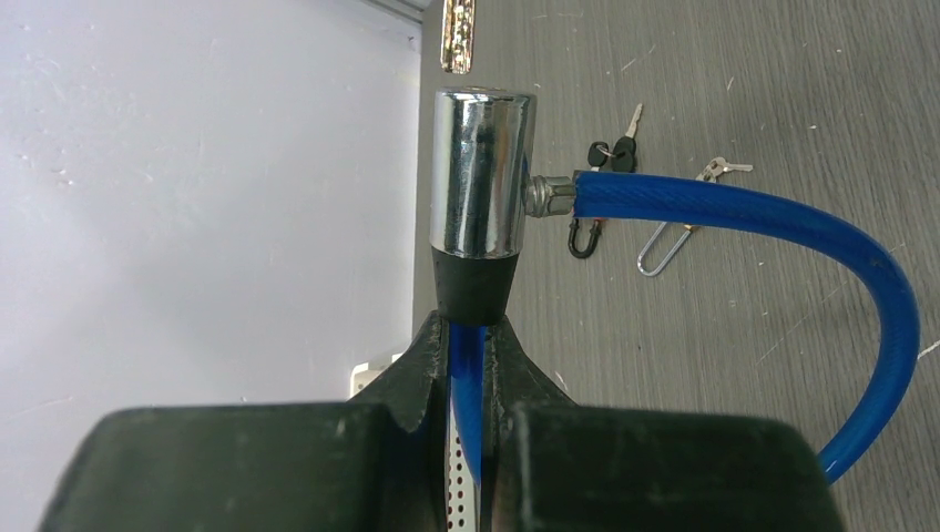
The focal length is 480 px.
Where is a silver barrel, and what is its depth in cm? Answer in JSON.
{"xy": [484, 116], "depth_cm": 10.8}
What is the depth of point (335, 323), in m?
0.73
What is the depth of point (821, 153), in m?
0.31
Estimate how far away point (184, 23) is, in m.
0.69
